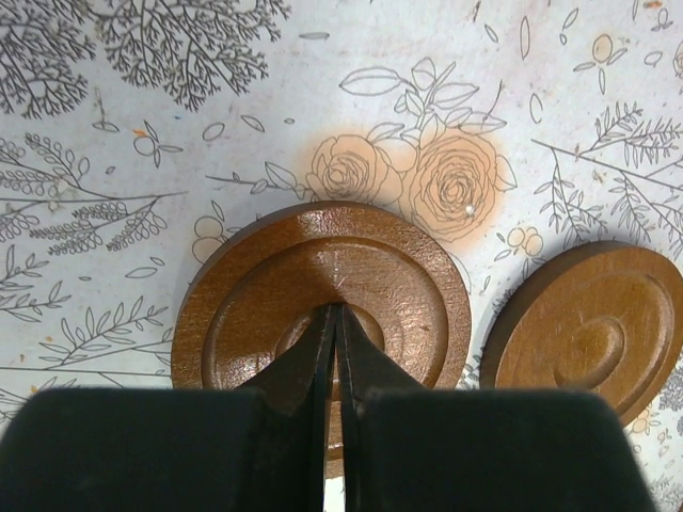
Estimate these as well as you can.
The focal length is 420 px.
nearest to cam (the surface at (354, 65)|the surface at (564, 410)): The surface at (564, 410)
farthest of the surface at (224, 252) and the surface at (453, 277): The surface at (453, 277)
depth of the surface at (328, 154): 13.6 centimeters
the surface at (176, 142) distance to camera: 12.2 centimeters
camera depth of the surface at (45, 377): 13.3 centimeters
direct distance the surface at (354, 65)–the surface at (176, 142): 6.0 centimeters
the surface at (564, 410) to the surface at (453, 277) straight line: 12.2 centimeters
